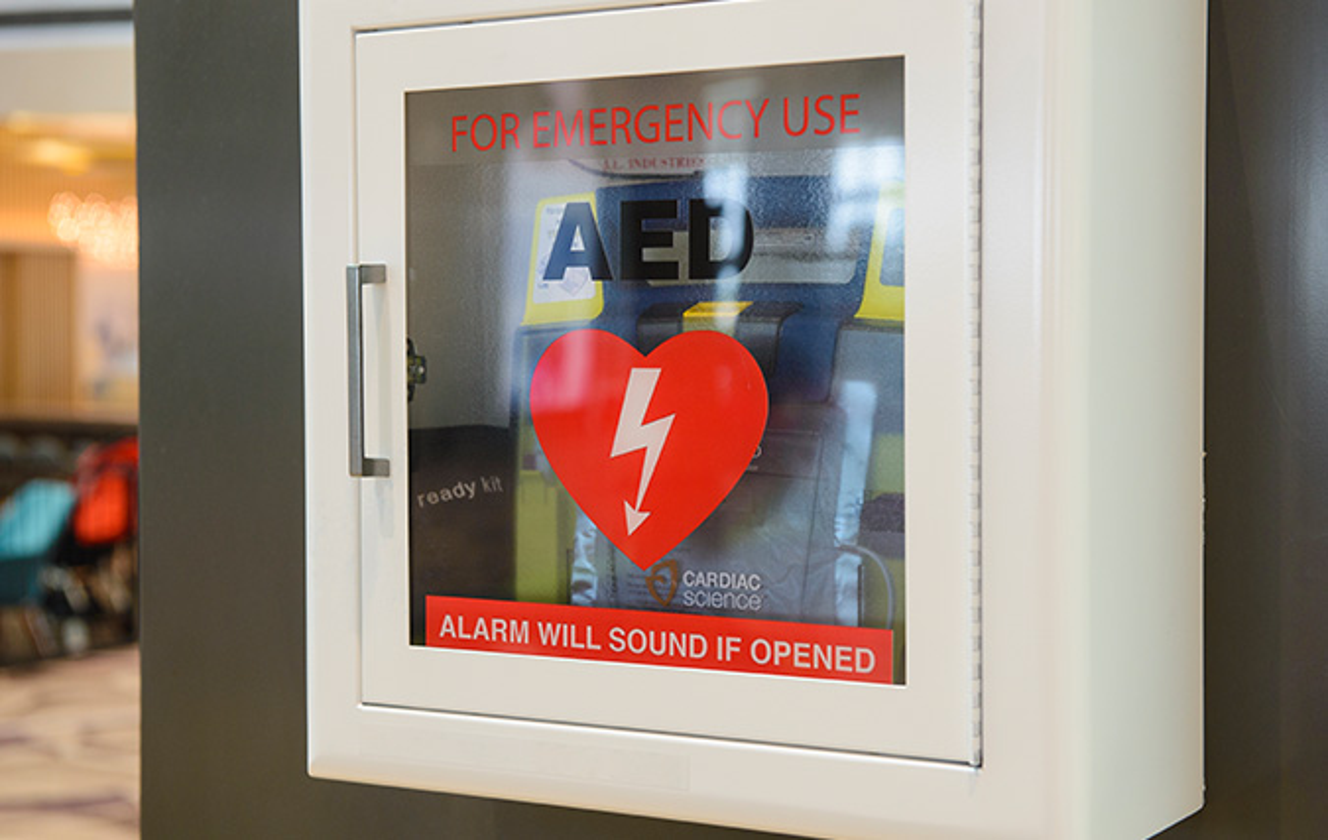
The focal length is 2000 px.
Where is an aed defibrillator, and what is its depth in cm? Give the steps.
Location: (803, 360)
Endpoints: (713, 176), (764, 616)
Span in the image = √((764 − 713)² + (616 − 176)²) = 443 px
Physical span ≈ 21.2 cm
Depth = focal length × physical span / span in the image = 2000 × 21.2 / 443 = 95.7 cm
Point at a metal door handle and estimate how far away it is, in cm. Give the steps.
Location: (359, 366)
Endpoints: (359, 266), (362, 477)
Span in the image = √((362 − 359)² + (477 − 266)²) = 211 px
Physical span ≈ 10.6 cm
Depth = focal length × physical span / span in the image = 2000 × 10.6 / 211 = 100.5 cm
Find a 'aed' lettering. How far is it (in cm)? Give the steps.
Location: (654, 237)
Endpoints: (553, 246), (754, 235)
Span in the image = √((754 − 553)² + (246 − 235)²) = 201 px
Physical span ≈ 9.8 cm
Depth = focal length × physical span / span in the image = 2000 × 9.8 / 201 = 97.5 cm
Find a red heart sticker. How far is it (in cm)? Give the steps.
Location: (648, 431)
Endpoints: (534, 421), (760, 437)
Span in the image = √((760 − 534)² + (437 − 421)²) = 227 px
Physical span ≈ 11.1 cm
Depth = focal length × physical span / span in the image = 2000 × 11.1 / 227 = 97.8 cm
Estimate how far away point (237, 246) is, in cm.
126.5
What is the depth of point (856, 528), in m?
0.941
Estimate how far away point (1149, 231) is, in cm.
95.0
